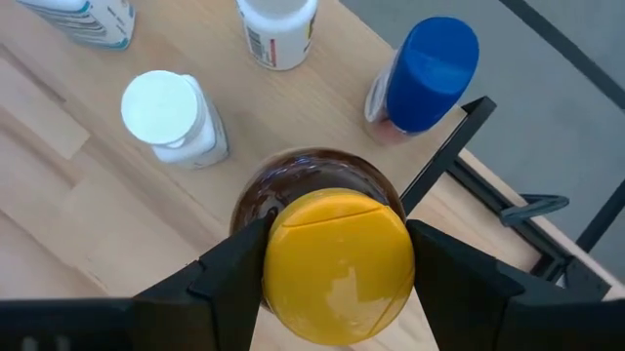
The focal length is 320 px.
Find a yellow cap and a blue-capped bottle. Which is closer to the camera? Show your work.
Yellow cap: pixel (337, 281), depth: about 9.2 cm
Blue-capped bottle: pixel (422, 82), depth: about 16.9 cm
Depths: 9.2 < 16.9
Closer: yellow cap
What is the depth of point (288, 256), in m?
0.09
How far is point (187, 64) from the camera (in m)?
0.25
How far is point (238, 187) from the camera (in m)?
0.25
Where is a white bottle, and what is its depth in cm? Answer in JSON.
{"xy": [170, 116], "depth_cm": 16.5}
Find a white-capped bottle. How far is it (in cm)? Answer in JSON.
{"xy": [96, 20], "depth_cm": 20.4}
